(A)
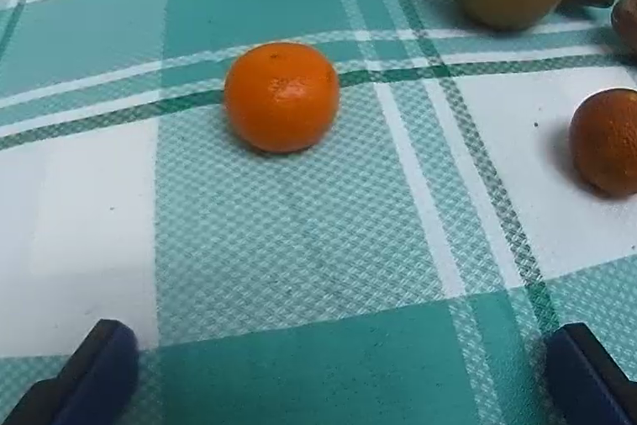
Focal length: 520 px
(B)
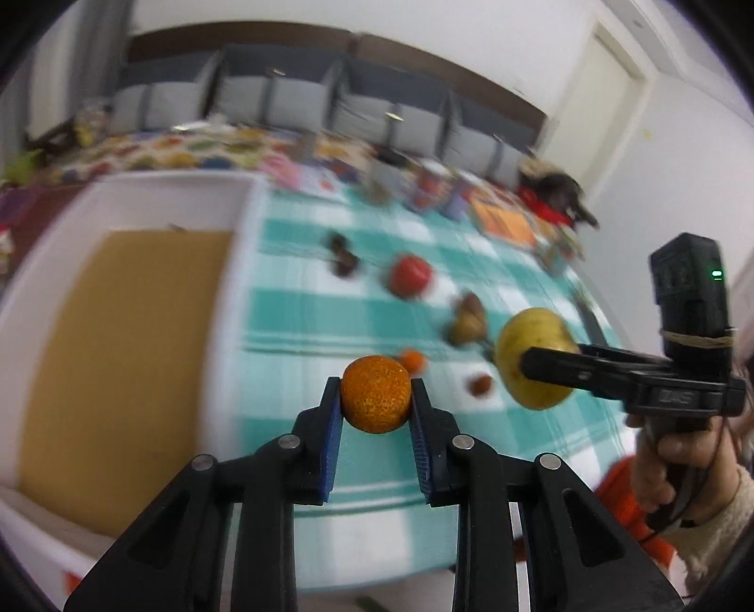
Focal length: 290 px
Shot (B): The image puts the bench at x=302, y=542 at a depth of 19.0 centimeters.
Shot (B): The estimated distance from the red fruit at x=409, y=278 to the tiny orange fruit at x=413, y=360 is 12.4 centimeters.
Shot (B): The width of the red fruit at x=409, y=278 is 6.2 centimeters.
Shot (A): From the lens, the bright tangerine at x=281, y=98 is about 13.5 centimeters away.
